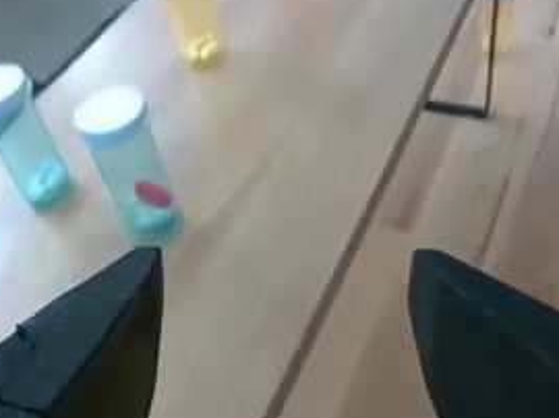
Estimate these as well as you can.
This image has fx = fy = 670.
For a two-finger grasp, how wide is the white cap near x=112, y=108?
Answer:
Around 2.6 cm.
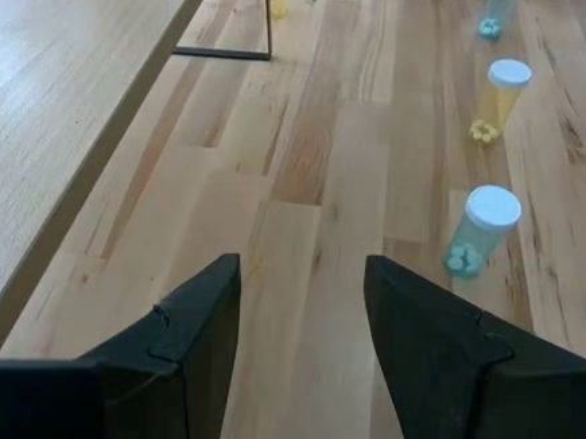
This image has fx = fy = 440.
For a two-finger grasp, how wide is the yellow bottle near x=508, y=74?
Answer:
Around 2.4 cm.
